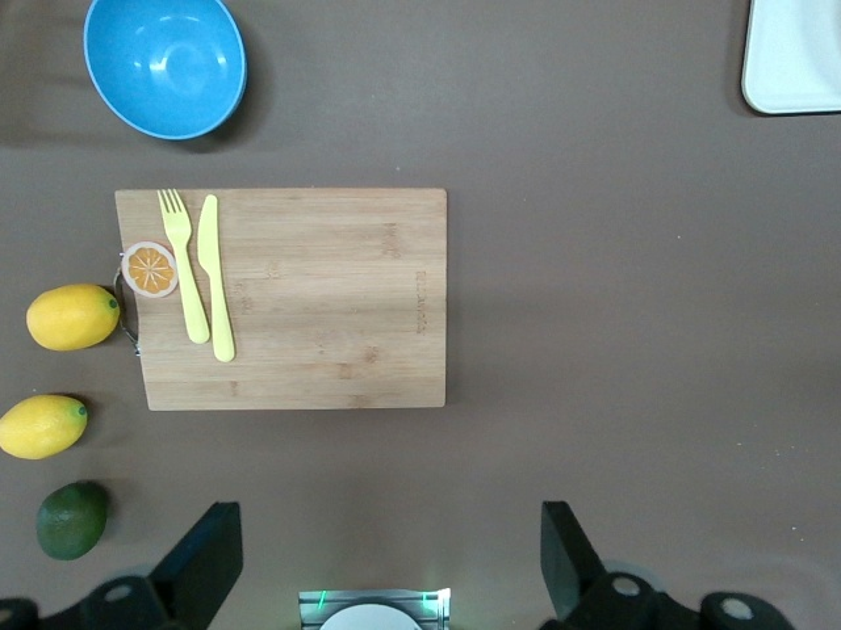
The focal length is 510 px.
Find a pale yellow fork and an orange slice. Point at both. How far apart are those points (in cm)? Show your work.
Pale yellow fork: pixel (176, 219), depth ≈ 50.3 cm
Orange slice: pixel (150, 274), depth ≈ 51.8 cm
Offset in the image plane ≈ 6.4 cm
Depth offset = 51.8 - 50.3 = 1.5 cm
Distance = √(offset in the image plane² + depth offset²) = √(6.4² + 1.5²) = 6.6 cm
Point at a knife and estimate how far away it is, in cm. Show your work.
Pixel: (208, 222)
Edge pixels: (205, 203), (223, 361)
Apparent span = √((223 - 205)² + (361 - 203)²) = 159 px
Actual span ≈ 16.5 cm
Depth = focal length × actual span / apparent span = 510 × 16.5 / 159 = 52.9 cm
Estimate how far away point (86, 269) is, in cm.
52.9
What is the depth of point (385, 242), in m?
0.52
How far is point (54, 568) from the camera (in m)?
0.62
